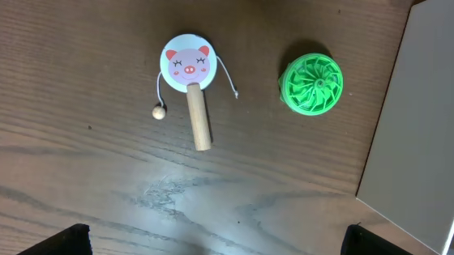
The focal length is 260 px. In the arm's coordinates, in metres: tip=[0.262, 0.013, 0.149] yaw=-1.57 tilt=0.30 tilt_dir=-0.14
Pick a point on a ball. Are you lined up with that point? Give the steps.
Ball: at (312, 84)
Going straight down, the gripper lands at: (204, 154)
Gap right in the picture ≈ 0.089 m
Gap up in the picture ≈ 0.065 m
Picture right, in the arm's axes = (cos(yaw), sin(yaw)) = (cos(-1.57), sin(-1.57)) = (0.001, -1.000)
Picture up, in the arm's axes = (-sin(yaw), cos(yaw)) = (1.000, 0.001)
Move = gap right × picture right + gap up × picture up = 0.089 × (0.001, -1.000) + 0.065 × (1.000, 0.001) = (0.065, -0.089) m
New position = tip + move = (0.262, 0.013) + (0.065, -0.089) = (0.327, -0.076) m
Length of the move = √(0.065² + (-0.089)²) = 0.110 m
Lined up (within 0.02 m)? 0.110 ≥ 0.02, so no
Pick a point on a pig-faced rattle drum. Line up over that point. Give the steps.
Pig-faced rattle drum: at (189, 70)
Going straight down, the gripper lands at: (204, 154)
Gap right in the picture ≈ -0.013 m
Gap up in the picture ≈ 0.077 m
Picture right, in the arm's axes = (cos(yaw), sin(yaw)) = (cos(-1.57), sin(-1.57)) = (0.001, -1.000)
Picture up, in the arm's axes = (-sin(yaw), cos(yaw)) = (1.000, 0.001)
Move = gap right × picture right + gap up × picture up = -0.013 × (0.001, -1.000) + 0.077 × (1.000, 0.001) = (0.077, 0.013) m
New position = tip + move = (0.262, 0.013) + (0.077, 0.013) = (0.339, 0.026) m
Length of the move = √(0.077² + 0.013²) = 0.078 m
Already lined up (within 0.02 m)? 0.078 ≥ 0.02, so no
